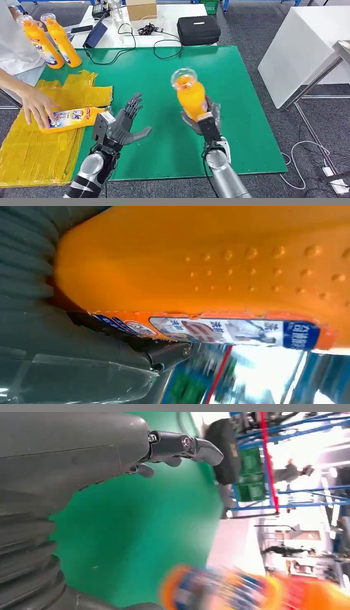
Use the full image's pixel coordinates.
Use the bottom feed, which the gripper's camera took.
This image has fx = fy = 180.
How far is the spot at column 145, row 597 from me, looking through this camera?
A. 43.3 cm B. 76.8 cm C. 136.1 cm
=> A.
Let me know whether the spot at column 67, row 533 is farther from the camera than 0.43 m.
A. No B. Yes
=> A.
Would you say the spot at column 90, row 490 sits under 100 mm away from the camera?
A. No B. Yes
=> A.
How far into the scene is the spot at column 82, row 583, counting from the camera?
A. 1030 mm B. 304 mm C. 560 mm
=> B.
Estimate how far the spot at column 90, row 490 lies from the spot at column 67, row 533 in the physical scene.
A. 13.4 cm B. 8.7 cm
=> B.
